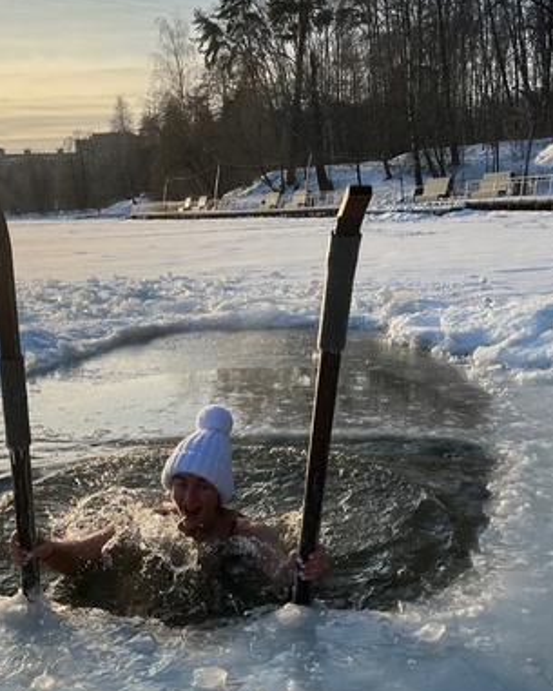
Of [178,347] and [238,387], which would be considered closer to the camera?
[238,387]

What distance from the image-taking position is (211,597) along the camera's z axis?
3.31m

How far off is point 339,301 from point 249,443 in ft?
9.11

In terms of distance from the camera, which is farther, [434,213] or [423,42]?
[423,42]

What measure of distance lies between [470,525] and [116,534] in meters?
1.56

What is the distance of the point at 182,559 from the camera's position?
3.63 meters

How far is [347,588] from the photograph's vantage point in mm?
3348

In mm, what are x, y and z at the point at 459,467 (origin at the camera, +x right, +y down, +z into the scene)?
(959, 639, 4618)

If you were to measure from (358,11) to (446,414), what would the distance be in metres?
35.3

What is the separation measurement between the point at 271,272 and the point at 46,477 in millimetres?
8431

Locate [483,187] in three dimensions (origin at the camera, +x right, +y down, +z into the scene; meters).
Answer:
(6.90, -5.30, 29.37)

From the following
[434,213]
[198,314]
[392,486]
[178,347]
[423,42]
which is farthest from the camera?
[423,42]

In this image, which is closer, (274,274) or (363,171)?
(274,274)

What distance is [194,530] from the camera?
3682 mm

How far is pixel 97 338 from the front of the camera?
8.58 meters

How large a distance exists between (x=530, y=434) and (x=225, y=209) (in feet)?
124

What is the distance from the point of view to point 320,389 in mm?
2713

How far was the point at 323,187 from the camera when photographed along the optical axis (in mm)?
40022

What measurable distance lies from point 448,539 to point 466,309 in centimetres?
507

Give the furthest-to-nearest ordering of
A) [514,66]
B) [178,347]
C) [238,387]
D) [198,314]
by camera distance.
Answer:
[514,66], [198,314], [178,347], [238,387]

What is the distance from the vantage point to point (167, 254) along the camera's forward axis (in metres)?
17.3

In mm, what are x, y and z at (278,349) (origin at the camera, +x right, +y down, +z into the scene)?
(12, 32, 7979)

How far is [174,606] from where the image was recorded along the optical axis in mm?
3247
